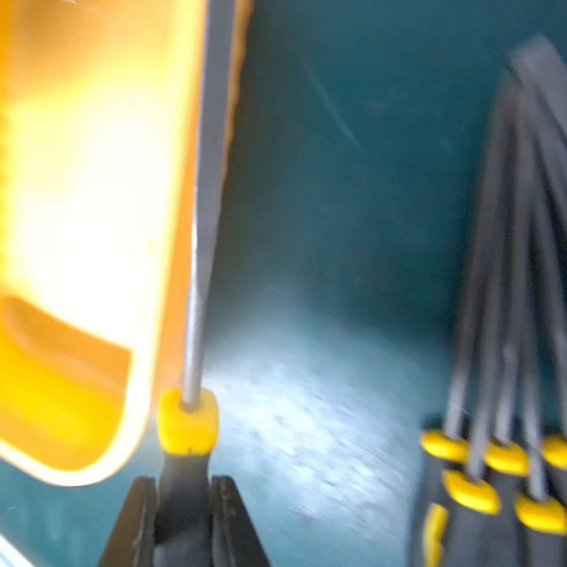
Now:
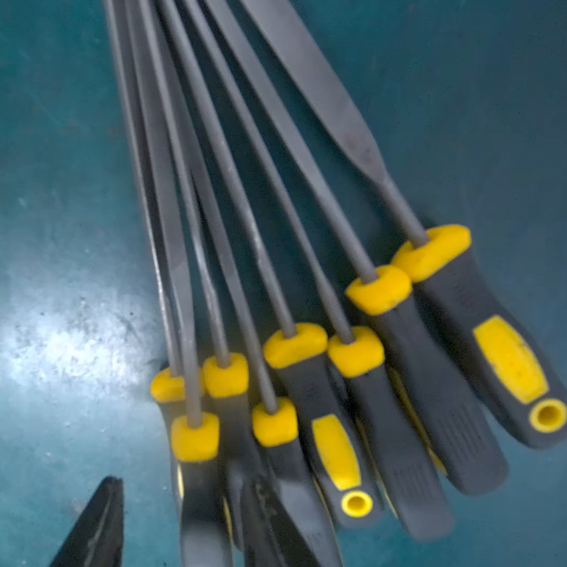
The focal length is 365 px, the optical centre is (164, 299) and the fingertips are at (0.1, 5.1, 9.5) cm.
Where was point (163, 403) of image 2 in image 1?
[433, 454]
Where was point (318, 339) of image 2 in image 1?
out of view
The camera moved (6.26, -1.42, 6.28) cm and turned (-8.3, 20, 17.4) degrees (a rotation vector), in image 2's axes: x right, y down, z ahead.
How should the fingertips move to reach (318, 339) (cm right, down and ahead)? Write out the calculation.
Same point in image 1: out of view, so can't triangulate
Depth ≈ 9.7 cm
Right of the camera = (x - centre x) × depth / focal length = (318 - 164) × 9.7 / 365 = 4.1 cm
Down from the camera = (y - centre y) × depth / focal length = (339 - 299) × 9.7 / 365 = 1.1 cm
Offset = (right, down, depth) - fingertips = (4.1, 1.1, 9.7) - (0.1, 5.1, 9.5) = (4.0, -4.0, 0.2) cm
Between the fingers? no
